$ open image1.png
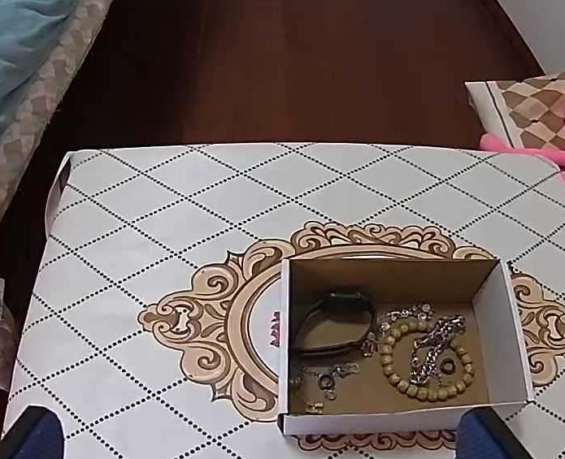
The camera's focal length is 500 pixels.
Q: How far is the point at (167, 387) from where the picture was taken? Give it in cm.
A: 38.7 cm.
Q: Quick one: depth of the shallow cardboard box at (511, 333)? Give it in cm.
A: 34.9 cm.
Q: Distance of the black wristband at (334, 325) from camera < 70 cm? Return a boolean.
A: True
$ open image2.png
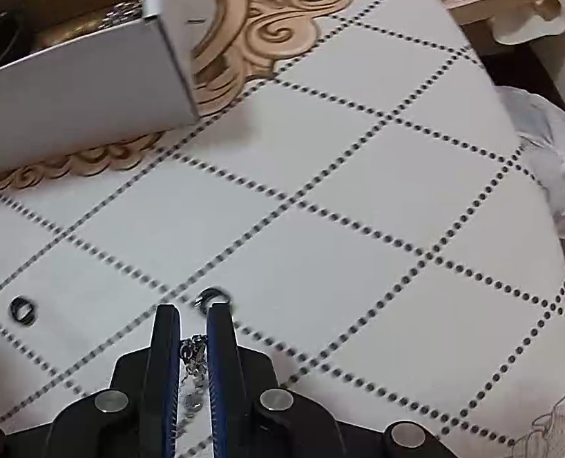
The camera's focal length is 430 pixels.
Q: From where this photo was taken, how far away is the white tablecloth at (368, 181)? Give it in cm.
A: 18.4 cm.
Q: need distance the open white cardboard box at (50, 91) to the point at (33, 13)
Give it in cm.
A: 12.7 cm.
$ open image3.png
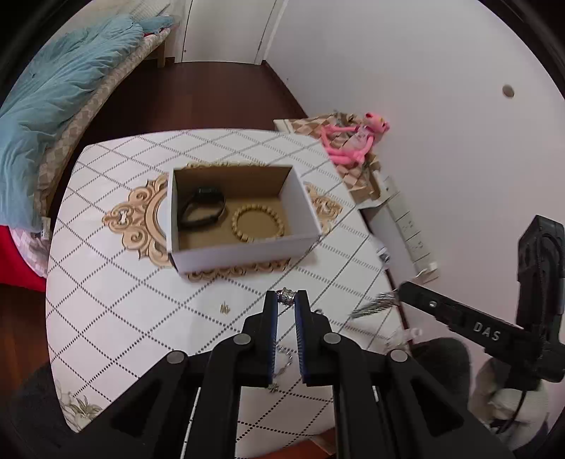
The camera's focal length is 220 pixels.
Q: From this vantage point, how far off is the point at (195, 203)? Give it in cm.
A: 30.7 cm.
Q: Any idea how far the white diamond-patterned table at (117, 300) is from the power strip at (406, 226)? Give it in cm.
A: 88.3 cm.
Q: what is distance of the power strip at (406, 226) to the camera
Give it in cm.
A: 74.5 cm.
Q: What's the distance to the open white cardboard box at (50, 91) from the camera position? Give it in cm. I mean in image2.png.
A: 15.3 cm.
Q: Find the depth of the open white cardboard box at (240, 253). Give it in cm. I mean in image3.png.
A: 24.7 cm.
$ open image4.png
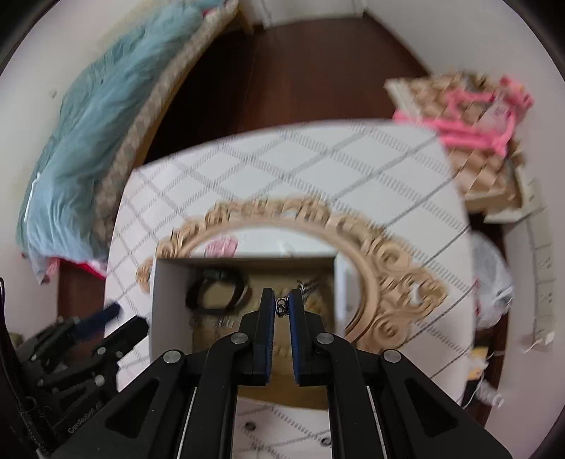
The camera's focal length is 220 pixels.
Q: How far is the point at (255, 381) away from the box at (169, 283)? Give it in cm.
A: 18.2 cm.
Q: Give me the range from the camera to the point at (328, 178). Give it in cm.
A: 24.4 cm.
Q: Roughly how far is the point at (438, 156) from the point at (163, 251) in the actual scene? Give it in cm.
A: 40.0 cm.
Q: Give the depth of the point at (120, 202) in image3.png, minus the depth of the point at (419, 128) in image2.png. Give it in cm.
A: 7.6 cm.
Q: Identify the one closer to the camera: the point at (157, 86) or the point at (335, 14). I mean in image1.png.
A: The point at (157, 86).
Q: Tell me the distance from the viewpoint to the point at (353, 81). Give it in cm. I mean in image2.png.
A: 20.4 cm.
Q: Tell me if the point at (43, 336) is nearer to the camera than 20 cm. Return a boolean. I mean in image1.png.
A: False
